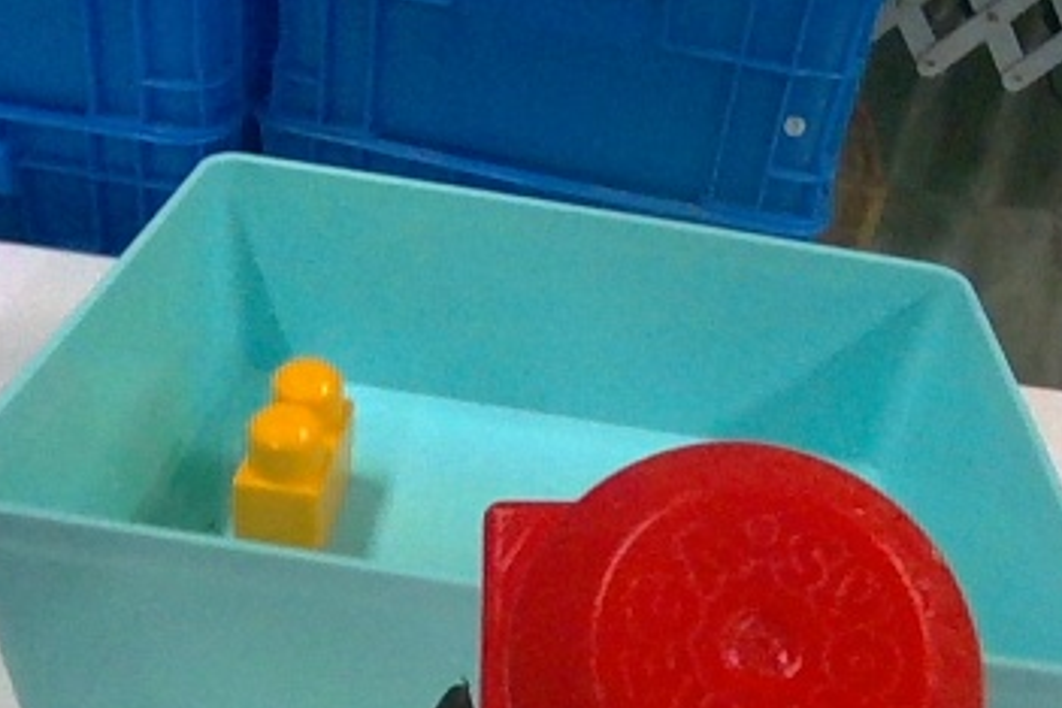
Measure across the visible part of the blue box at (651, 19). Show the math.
Physical size ≈ 29.6 cm
Edge pixels: (280, 9), (873, 25)
Size in pixels = √((873 − 280)² + (25 − 9)²) = 593 px
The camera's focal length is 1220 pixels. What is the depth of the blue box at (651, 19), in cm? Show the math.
Distance from the camera = focal length × physical size ÷ size in pixels = 1220 × 29.6 ÷ 593 = 60.9 cm
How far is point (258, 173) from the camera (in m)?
0.49
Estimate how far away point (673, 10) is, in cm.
59.0
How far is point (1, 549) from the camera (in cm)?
30.4
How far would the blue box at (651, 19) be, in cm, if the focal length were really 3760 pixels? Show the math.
Distance from the camera = focal length × physical size ÷ size in pixels = 3760 × 29.6 ÷ 593 = 187.7 cm
